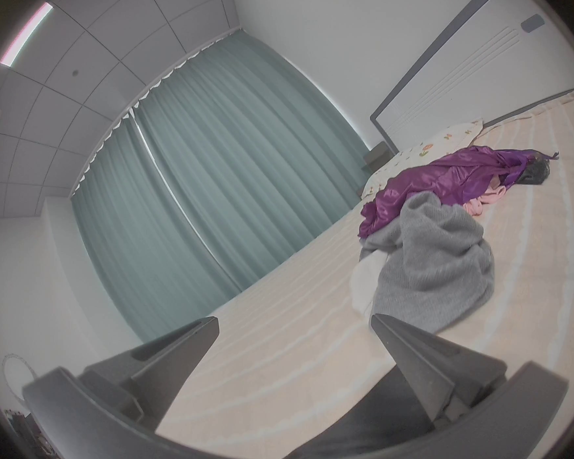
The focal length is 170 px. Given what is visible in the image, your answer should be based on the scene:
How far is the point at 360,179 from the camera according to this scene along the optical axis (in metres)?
1.461

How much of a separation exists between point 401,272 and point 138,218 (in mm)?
2051

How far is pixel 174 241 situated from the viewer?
140.1 centimetres

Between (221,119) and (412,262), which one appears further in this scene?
(221,119)

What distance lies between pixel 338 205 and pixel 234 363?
132.9 centimetres

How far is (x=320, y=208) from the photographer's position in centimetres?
140.6

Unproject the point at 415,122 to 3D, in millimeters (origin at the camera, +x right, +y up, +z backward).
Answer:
(756, 643, -752)

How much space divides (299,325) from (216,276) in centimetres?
129.0

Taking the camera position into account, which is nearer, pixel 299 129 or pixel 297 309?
pixel 297 309

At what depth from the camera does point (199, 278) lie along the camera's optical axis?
1.418 meters

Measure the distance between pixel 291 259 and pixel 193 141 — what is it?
1.396 m

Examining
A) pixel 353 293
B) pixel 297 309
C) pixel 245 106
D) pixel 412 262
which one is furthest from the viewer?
pixel 245 106

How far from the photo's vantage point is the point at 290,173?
1.391 m

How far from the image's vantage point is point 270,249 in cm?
141.9

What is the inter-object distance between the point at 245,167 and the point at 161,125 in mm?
1094

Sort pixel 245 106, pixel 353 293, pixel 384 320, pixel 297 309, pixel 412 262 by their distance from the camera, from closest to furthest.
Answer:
pixel 384 320
pixel 412 262
pixel 353 293
pixel 297 309
pixel 245 106

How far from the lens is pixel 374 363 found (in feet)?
0.492

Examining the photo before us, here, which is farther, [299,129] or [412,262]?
[299,129]

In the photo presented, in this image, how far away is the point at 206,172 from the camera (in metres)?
1.383

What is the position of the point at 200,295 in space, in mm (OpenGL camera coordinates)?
(-816, -607, -1424)

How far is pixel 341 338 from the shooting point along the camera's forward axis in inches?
8.80

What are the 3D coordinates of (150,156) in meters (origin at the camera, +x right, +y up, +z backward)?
(-1.387, 0.748, -1.366)

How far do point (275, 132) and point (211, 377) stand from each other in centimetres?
161.9
